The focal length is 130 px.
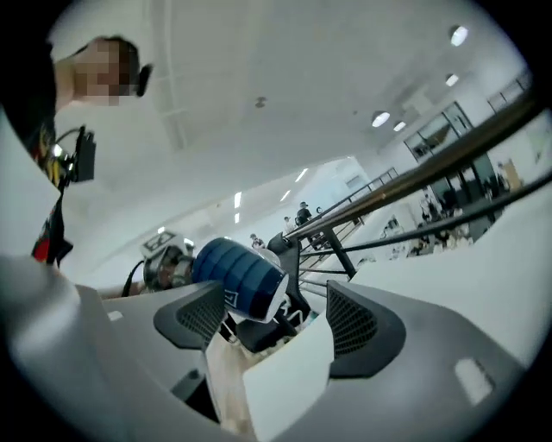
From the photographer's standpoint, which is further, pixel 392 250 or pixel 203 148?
pixel 392 250

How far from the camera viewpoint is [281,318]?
27.24 inches

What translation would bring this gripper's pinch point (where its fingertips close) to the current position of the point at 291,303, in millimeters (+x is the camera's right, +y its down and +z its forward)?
(140, 634, 845)

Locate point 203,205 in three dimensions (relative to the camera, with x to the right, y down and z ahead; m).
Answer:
(-1.223, -0.241, 2.057)

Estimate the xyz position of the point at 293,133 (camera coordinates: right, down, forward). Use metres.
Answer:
(0.427, -2.034, 2.754)

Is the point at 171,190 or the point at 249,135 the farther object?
the point at 249,135

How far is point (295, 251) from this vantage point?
1.04 meters

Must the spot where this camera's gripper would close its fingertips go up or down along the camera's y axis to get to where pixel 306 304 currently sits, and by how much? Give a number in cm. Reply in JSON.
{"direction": "down", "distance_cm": 59.0}

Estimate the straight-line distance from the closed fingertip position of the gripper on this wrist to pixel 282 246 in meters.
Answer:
1.06

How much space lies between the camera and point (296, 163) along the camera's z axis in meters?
2.83

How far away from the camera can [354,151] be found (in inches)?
153.40

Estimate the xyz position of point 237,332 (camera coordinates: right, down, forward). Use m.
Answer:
(-0.309, 0.924, 0.840)

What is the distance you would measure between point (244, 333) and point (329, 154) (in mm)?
4079

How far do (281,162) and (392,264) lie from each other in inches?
106.75

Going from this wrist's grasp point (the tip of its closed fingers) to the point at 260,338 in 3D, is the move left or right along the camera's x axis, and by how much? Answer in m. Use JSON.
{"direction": "left", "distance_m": 0.091}

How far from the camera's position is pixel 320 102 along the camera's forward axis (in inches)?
96.34

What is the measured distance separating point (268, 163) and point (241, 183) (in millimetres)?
718

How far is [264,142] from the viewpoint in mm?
2493

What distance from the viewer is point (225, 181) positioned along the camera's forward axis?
219.1cm

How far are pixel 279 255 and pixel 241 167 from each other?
1838mm

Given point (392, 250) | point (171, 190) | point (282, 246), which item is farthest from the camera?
point (392, 250)

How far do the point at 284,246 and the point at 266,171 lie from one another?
1.85 meters

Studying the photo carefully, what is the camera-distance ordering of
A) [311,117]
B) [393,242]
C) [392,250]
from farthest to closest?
[392,250], [311,117], [393,242]

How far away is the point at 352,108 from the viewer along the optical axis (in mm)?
2781

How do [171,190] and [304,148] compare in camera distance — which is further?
[304,148]

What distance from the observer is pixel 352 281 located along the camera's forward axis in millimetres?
418

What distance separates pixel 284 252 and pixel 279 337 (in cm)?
70.0
